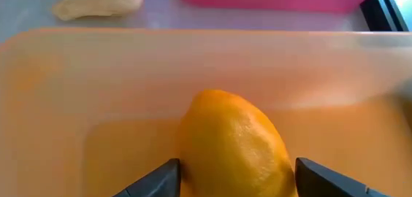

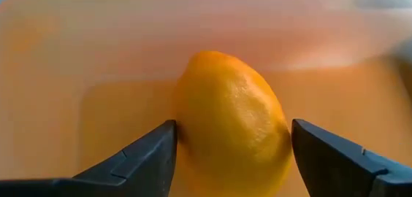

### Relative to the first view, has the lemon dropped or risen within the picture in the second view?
risen

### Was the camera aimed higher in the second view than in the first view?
no

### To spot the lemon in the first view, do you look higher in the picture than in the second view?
no

